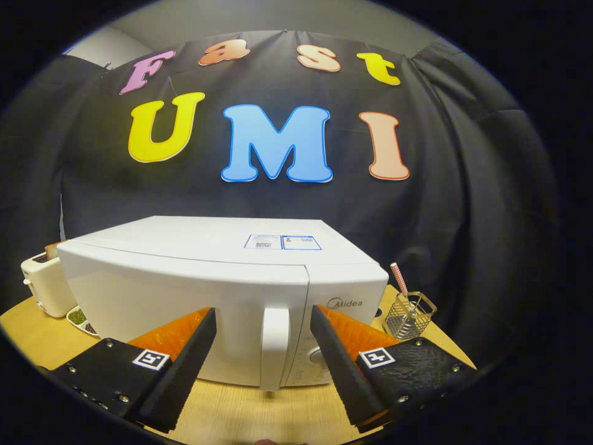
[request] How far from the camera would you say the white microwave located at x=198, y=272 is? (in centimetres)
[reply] 13.0 cm
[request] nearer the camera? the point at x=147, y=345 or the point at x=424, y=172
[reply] the point at x=147, y=345
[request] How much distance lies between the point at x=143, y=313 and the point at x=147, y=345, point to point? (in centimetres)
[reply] 9.1 cm
